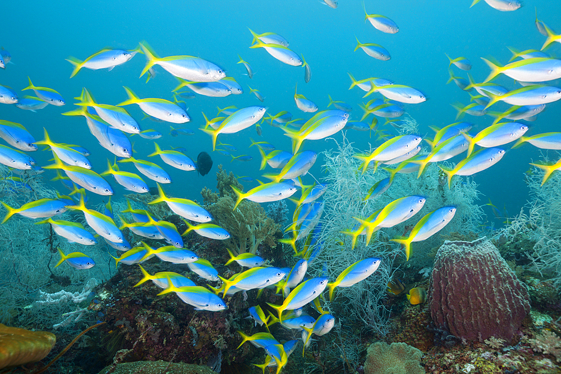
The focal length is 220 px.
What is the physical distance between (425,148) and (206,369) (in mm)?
7166

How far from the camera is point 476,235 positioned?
465 centimetres

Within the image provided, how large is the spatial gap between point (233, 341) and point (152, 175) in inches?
115

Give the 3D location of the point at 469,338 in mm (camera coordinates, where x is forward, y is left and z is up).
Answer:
(2736, -2307, -1851)

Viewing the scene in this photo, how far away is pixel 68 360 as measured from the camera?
3607 mm

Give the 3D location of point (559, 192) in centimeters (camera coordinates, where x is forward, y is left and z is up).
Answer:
(385, -480, -10)

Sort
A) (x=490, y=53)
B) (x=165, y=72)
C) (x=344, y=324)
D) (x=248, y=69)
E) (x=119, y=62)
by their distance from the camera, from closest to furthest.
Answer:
1. (x=119, y=62)
2. (x=344, y=324)
3. (x=248, y=69)
4. (x=490, y=53)
5. (x=165, y=72)

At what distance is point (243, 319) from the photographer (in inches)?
152

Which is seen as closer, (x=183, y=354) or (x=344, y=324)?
(x=183, y=354)

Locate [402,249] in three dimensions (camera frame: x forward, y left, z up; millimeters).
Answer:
(4055, -2210, -1128)

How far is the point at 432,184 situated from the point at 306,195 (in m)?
4.20

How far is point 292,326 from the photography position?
2885 millimetres

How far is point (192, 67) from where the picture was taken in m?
2.74

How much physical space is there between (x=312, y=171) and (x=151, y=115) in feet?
151

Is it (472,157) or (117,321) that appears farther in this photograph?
(117,321)

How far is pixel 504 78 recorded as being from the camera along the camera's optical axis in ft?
118

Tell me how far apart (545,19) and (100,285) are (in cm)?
7339

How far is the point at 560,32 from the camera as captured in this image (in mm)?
2869

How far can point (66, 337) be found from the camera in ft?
13.3

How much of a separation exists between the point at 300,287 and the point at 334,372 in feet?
7.04

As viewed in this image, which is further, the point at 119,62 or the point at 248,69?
the point at 248,69

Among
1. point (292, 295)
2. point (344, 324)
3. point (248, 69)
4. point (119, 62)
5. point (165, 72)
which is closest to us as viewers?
point (292, 295)

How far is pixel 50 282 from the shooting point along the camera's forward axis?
16.8 ft
